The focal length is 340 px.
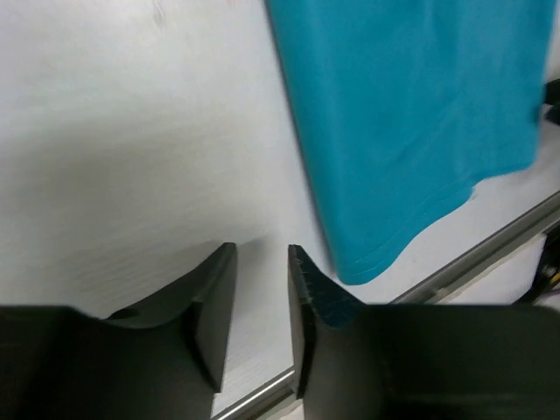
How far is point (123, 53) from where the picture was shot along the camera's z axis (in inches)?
4.30

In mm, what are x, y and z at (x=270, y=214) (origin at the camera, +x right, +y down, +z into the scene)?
(-1, 1, 164)

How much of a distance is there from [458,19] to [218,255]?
17.6cm

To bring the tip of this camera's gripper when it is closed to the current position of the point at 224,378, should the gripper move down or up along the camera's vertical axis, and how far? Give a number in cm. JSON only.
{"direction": "down", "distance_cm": 7.4}

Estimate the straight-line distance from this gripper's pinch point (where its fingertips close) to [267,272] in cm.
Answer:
3.1

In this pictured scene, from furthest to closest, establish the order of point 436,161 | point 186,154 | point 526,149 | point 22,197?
1. point 526,149
2. point 436,161
3. point 186,154
4. point 22,197

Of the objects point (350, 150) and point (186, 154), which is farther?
point (350, 150)

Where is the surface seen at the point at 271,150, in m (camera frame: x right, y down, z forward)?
(-0.001, -0.028, 0.151)

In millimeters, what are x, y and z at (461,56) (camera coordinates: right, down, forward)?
(106, -89, 192)

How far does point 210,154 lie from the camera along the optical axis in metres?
0.137

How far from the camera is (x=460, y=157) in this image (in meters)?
0.226

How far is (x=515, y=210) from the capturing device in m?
0.302

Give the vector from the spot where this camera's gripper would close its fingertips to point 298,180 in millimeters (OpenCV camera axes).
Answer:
(18, -32, 16)

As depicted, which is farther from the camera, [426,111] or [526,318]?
[426,111]

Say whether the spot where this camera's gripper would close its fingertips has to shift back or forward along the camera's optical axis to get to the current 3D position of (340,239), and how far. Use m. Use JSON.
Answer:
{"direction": "forward", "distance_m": 0.040}

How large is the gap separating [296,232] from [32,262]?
0.367ft

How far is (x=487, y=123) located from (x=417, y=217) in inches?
3.19

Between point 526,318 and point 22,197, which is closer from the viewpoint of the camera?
point 526,318

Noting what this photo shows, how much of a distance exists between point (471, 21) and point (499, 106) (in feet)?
0.229

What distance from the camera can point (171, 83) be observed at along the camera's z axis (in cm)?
12.0

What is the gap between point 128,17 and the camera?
106 mm

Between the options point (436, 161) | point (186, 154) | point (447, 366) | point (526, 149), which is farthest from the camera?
point (526, 149)

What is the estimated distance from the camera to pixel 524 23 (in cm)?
21.0

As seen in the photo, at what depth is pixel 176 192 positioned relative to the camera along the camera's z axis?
0.446 ft

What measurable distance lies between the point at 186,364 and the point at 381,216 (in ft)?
0.523

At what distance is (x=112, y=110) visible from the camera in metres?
0.114

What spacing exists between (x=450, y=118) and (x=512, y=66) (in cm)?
6.1
